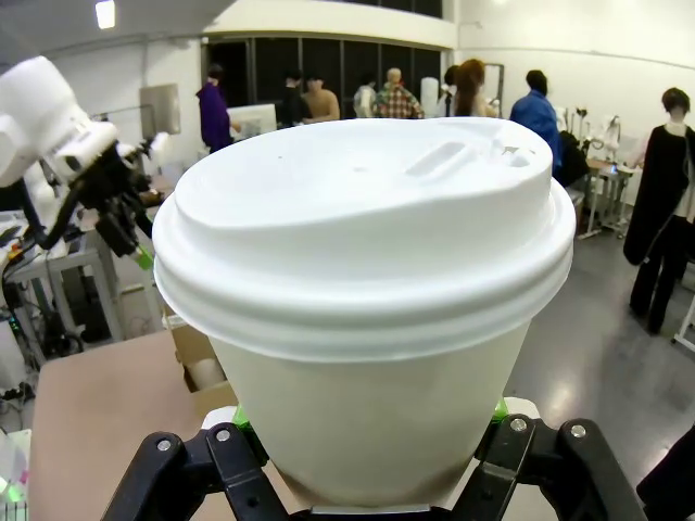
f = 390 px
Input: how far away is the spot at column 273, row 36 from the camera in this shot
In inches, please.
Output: Looks like 216.1 in.
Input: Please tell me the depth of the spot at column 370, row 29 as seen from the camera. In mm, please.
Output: Depth: 6071 mm.
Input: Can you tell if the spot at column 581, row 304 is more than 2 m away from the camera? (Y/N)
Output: Y
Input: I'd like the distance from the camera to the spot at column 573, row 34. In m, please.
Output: The camera is 4.154 m from the spot at column 573, row 34.
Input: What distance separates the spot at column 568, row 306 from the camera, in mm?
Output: It's roughly 2664 mm from the lens.
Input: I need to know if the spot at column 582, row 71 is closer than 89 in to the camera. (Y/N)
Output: N
